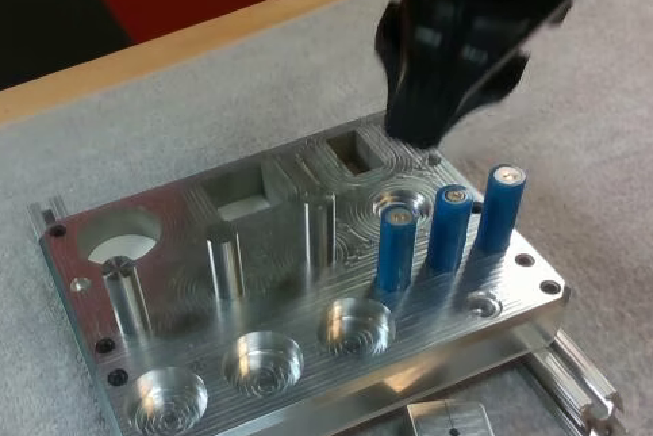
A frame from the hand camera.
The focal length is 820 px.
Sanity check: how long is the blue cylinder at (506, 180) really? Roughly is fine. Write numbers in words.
forty-nine millimetres
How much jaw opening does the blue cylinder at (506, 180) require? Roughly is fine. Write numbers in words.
eighteen millimetres
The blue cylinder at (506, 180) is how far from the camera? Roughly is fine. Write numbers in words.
four hundred thirteen millimetres
